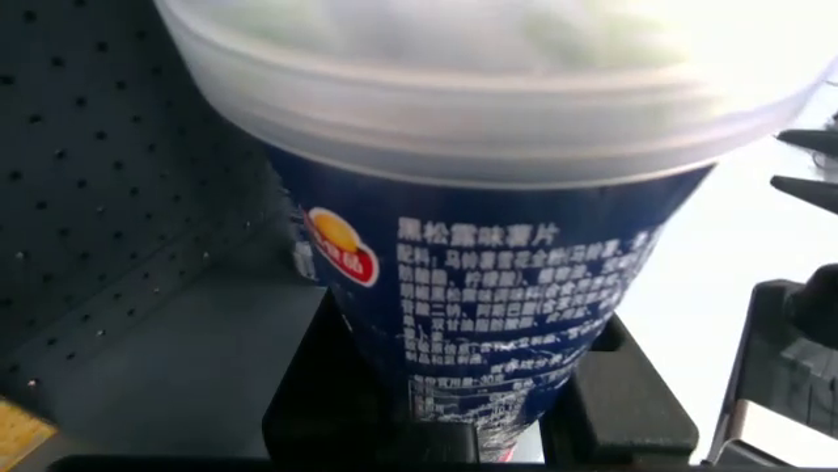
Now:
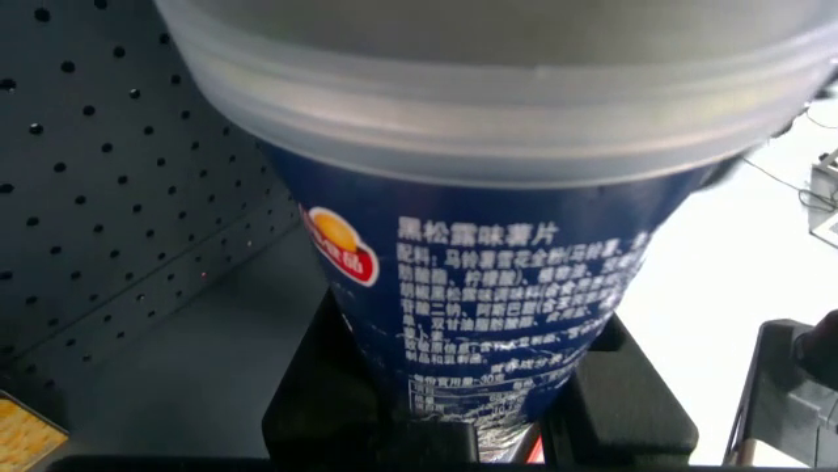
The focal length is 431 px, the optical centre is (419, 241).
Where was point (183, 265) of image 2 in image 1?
[158, 263]
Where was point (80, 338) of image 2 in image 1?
[61, 337]
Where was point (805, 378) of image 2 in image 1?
[798, 335]
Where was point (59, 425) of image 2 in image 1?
[47, 419]
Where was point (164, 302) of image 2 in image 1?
[143, 299]
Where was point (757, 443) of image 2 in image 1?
[748, 404]
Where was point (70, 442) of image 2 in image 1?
[61, 436]
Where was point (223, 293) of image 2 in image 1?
[201, 287]
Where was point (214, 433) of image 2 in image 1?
[194, 419]
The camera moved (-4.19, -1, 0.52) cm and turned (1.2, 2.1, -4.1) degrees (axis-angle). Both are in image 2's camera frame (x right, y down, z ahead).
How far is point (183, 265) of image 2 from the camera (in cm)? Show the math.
Same point in image 1: (158, 263)
Lens distortion: small
Without the rotation = (158, 263) rotated by (-1.2, -2.1, 4.1) degrees = (134, 253)
Parallax in x = 134 − 183 = -49 px
Pixels from centre = 134 − 419 = -285 px
Depth = (focal length × move right − pixels from centre × move ahead) / parallax = (431 × (-4.19) − (-285) × 0.52) / (-49) = (-1805.89 − (-148.2)) / (-49) = -1657.69 / (-49) = 33.8 cm
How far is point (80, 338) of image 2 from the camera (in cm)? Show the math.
Same point in image 1: (61, 337)
Lens distortion: small
Without the rotation = (61, 337) rotated by (-1.2, -2.1, 4.1) degrees = (25, 322)
Parallax in x = 25 − 80 = -55 px
Pixels from centre = 25 − 419 = -394 px
Depth = (focal length × move right − pixels from centre × move ahead) / parallax = (431 × (-4.19) − (-394) × 0.52) / (-55) = (-1805.89 − (-204.88)) / (-55) = -1601.01 / (-55) = 29.1 cm
